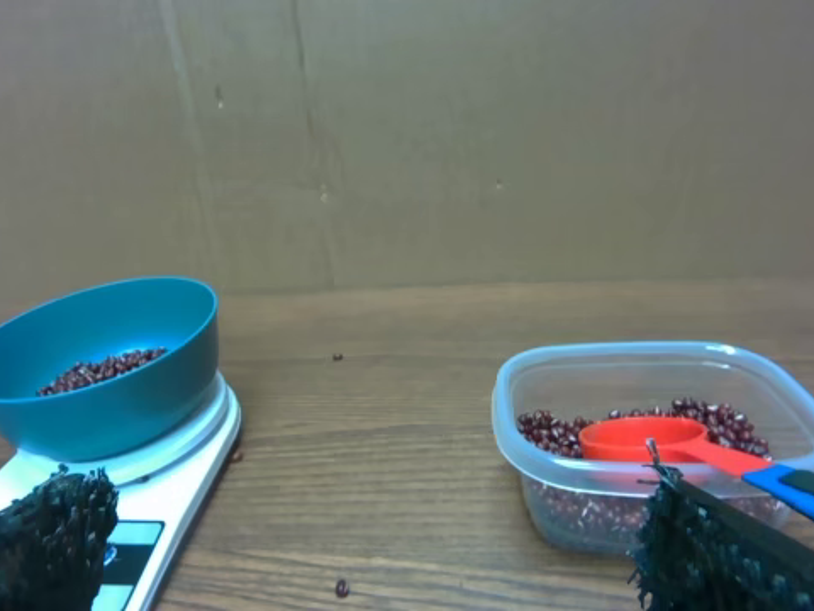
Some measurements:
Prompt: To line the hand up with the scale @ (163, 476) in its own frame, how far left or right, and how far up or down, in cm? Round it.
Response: left 14 cm, down 17 cm

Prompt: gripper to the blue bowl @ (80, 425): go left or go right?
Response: left

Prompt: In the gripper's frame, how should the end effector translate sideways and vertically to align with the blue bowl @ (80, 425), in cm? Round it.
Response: left 18 cm, down 12 cm

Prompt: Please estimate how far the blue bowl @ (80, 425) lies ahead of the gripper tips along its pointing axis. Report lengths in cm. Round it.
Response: approximately 18 cm

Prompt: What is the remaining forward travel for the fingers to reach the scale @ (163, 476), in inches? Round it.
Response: approximately 8 in

